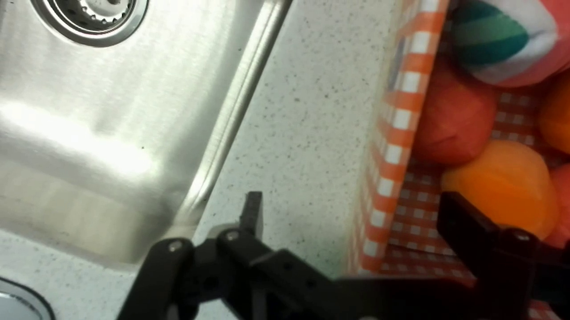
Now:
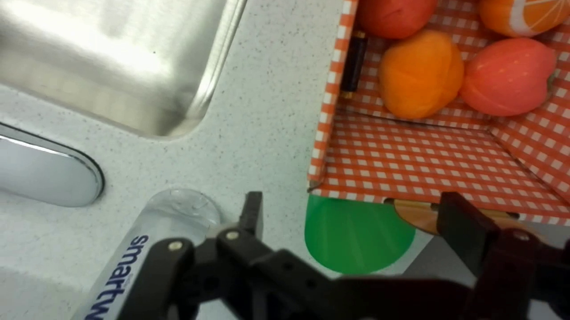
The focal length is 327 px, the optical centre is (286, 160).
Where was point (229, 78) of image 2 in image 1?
[223, 196]
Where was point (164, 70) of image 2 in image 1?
[153, 167]
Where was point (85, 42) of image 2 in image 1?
[66, 138]
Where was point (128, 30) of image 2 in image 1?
[115, 124]
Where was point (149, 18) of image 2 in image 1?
[140, 113]
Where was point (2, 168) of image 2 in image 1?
out of view
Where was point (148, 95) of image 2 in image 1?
[131, 196]
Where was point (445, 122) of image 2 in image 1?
hidden
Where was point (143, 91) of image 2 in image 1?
[127, 191]
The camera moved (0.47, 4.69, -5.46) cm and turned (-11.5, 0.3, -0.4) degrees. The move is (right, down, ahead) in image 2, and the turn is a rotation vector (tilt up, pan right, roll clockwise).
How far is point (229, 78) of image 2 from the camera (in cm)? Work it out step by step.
In image 1: (223, 196)
Lens distortion: small
Without the rotation = (223, 196) rotated by (11.5, -0.3, 0.4) degrees = (221, 130)
Parallax in y = 130 - 78 = 52 px
Pixels from centre = 130 - 160 = -30 px
Depth = (focal length * move down - pixels from centre * move ahead) / parallax = (327 * 4.69 - (-30) * (-5.46)) / 52 = (1533.63 - 163.8) / 52 = 1369.83 / 52 = 26.3 cm
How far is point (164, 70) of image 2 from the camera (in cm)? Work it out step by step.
In image 1: (153, 167)
Lens distortion: small
Without the rotation = (153, 167) rotated by (11.5, -0.3, 0.4) degrees = (149, 100)
Parallax in y = 100 - 70 = 30 px
Pixels from centre = 100 - 160 = -60 px
Depth = (focal length * move down - pixels from centre * move ahead) / parallax = (327 * 4.69 - (-60) * (-5.46)) / 30 = (1533.63 - 327.6) / 30 = 1206.03 / 30 = 40.2 cm
